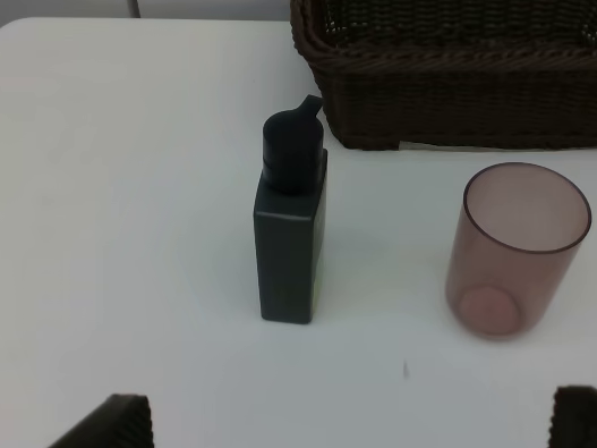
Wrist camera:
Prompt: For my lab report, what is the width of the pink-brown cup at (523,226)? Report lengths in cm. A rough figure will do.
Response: 6 centimeters.

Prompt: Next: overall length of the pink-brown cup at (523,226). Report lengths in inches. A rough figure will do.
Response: 4 inches.

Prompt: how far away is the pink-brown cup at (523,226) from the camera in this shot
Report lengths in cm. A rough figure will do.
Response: 42 centimeters.

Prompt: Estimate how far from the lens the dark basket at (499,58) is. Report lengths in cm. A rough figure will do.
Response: 46 centimeters.

